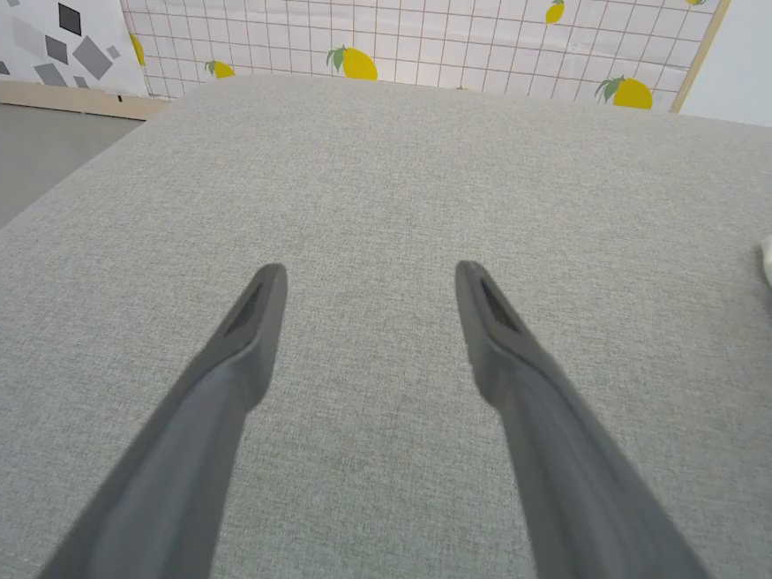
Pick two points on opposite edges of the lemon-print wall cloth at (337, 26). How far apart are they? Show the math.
True span ≈ 124.7 cm
Endpoints: (129, 26), (708, 26)
Apparent span = 708 − 129 = 579 px
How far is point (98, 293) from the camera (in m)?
0.24
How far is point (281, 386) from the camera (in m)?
0.20
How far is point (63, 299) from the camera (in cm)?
24.0
